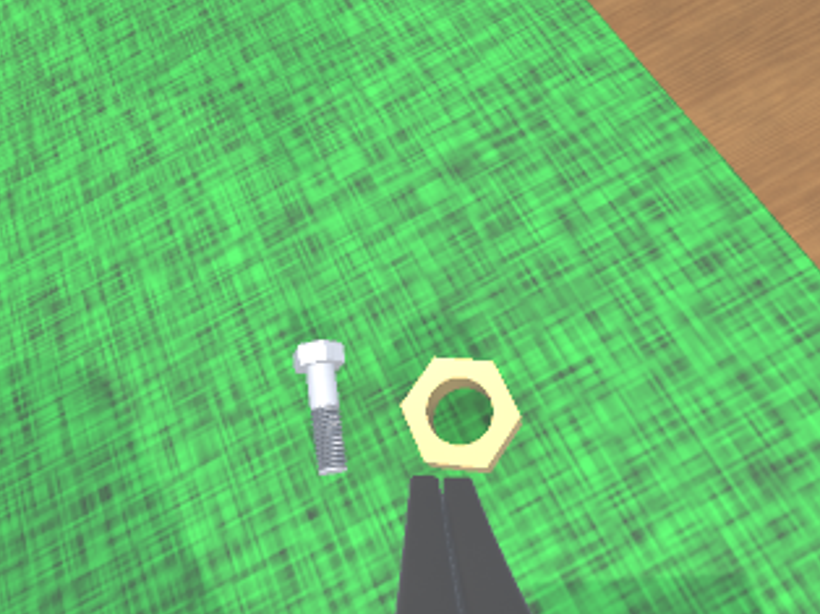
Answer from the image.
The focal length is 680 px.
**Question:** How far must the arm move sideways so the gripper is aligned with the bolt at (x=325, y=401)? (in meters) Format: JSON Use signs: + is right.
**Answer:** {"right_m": -0.037}

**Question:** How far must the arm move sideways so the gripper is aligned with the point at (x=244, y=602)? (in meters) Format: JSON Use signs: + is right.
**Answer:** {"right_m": -0.067}

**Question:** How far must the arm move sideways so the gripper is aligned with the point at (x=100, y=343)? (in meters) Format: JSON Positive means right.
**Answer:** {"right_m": -0.146}

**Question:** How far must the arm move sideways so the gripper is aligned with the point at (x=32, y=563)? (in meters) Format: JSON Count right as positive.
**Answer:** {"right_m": -0.159}

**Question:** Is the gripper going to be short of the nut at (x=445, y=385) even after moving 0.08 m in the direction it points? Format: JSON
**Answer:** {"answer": true}

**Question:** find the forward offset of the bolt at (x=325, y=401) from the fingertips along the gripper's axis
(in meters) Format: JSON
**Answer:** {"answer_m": 0.126}

